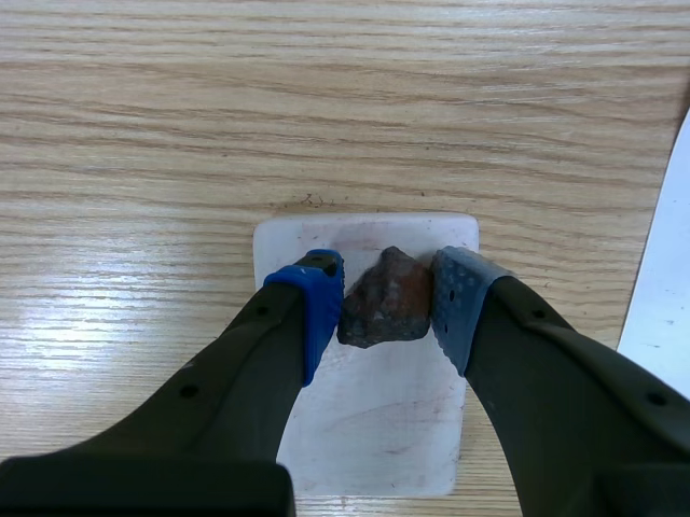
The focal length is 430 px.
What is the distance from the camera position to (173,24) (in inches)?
4.26

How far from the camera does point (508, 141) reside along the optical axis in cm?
11.7

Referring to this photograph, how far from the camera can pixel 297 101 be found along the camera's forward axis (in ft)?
0.375

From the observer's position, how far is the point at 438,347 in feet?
0.412

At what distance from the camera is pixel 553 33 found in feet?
0.350

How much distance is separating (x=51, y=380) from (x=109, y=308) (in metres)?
0.041

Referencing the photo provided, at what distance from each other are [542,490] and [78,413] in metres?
0.157

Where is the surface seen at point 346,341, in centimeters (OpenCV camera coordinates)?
(-0.1, 2.4, 13.7)

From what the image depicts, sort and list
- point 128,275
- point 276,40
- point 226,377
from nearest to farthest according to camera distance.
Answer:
point 226,377, point 276,40, point 128,275

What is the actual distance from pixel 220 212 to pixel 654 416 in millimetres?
112

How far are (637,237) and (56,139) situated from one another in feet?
0.564

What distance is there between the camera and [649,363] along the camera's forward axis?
0.141 metres

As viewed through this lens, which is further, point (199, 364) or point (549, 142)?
point (549, 142)

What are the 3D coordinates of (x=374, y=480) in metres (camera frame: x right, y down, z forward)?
(0.009, 0.074, 0.146)

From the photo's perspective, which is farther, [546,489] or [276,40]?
[276,40]

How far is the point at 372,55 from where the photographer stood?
0.360 ft

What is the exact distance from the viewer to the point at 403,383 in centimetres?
13.0

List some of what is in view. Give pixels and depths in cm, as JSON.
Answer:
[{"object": "white streak plate", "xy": [367, 436], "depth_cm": 13.8}, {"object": "reddish-brown mineral", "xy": [385, 297], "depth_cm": 12.8}]
